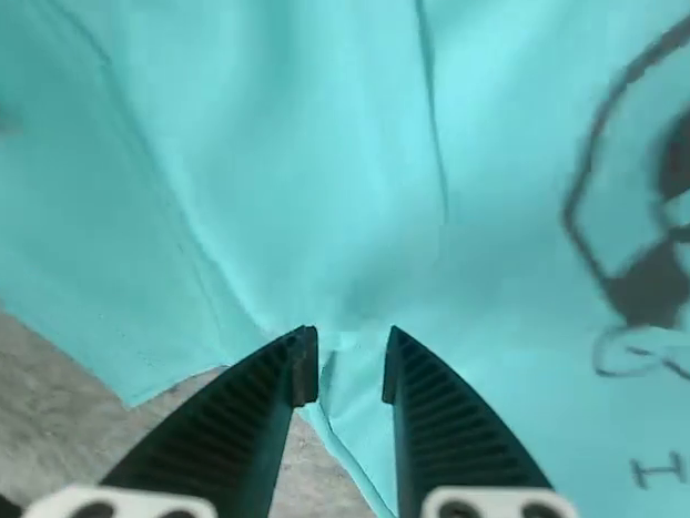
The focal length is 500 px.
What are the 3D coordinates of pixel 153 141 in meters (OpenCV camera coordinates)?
(-0.051, -0.031, 0.134)

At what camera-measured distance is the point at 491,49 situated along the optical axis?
116 mm

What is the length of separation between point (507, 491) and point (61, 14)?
13.7 cm

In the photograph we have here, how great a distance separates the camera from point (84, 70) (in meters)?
0.125

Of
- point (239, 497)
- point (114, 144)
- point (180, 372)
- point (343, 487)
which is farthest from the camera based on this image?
point (343, 487)

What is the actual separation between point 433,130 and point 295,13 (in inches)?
1.65

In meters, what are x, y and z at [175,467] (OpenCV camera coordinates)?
(-0.028, 0.034, 0.083)

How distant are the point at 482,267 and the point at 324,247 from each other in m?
0.044

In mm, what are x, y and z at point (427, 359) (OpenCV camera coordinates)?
(19, 24, 117)

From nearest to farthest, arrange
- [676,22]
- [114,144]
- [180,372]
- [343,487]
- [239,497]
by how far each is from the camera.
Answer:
[239,497], [676,22], [114,144], [180,372], [343,487]

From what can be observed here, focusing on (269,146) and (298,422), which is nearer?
(269,146)

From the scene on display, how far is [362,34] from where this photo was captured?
116 mm

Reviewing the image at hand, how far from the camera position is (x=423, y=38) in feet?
0.381

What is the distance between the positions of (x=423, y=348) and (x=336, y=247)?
38mm

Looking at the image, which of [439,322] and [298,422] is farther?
[298,422]

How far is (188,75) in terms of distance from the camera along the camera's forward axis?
0.125m

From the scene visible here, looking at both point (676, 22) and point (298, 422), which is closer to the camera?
point (676, 22)

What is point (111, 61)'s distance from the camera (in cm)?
12.4

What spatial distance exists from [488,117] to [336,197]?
0.043m

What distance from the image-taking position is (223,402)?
100mm

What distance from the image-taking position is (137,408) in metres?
0.190

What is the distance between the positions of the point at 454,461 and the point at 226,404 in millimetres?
45

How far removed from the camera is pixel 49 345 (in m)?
0.175
